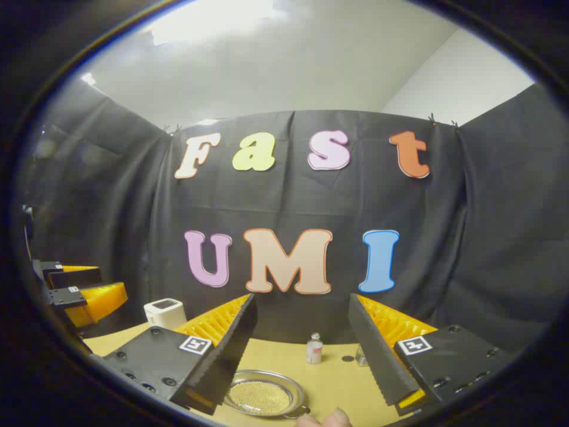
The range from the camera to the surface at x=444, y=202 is 687 mm.
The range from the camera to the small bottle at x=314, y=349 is 513 mm.
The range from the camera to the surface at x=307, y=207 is 795 mm.
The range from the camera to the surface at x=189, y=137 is 979 mm.
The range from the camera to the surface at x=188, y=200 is 888 mm.
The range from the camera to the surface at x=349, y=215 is 761 mm.
